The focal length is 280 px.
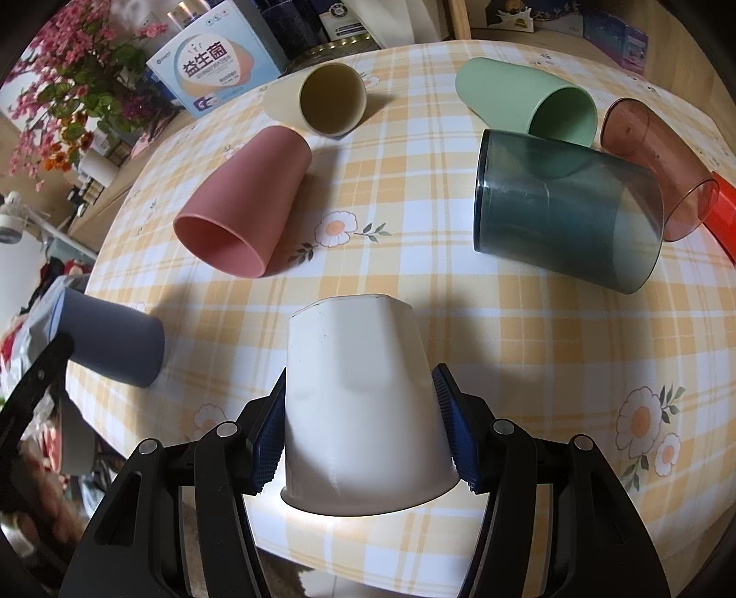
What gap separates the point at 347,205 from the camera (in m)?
0.192

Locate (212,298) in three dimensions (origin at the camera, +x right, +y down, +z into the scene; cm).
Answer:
(-11.8, -0.5, 20.1)

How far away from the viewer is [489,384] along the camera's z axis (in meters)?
0.125

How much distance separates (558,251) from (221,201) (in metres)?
0.174

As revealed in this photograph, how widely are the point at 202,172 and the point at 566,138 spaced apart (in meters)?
0.393

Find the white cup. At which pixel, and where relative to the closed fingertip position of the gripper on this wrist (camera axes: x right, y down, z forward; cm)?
(363,405), offset (-0.1, -0.9, -5.3)

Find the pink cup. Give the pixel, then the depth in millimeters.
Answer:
[243, 202], 146 millimeters

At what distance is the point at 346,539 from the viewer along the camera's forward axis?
0.114 meters

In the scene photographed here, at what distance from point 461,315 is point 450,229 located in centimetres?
5.4

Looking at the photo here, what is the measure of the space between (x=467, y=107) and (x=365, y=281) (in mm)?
193

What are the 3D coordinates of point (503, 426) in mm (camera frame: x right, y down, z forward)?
(42, 36, 72)

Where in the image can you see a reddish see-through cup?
(658, 164)

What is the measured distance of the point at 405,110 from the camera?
0.718 ft

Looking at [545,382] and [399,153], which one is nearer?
[545,382]

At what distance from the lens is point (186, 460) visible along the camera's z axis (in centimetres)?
6.3

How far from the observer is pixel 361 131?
222mm

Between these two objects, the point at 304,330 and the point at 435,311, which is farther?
the point at 435,311

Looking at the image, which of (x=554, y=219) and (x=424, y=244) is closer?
(x=554, y=219)

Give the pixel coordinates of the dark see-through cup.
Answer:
(566, 217)

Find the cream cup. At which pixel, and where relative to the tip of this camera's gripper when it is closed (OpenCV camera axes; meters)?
(328, 99), offset (-0.034, -0.230, 0.085)

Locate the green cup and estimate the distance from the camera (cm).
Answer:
(529, 99), 10.8 cm

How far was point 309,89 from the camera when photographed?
0.667ft

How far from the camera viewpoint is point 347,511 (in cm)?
6.4
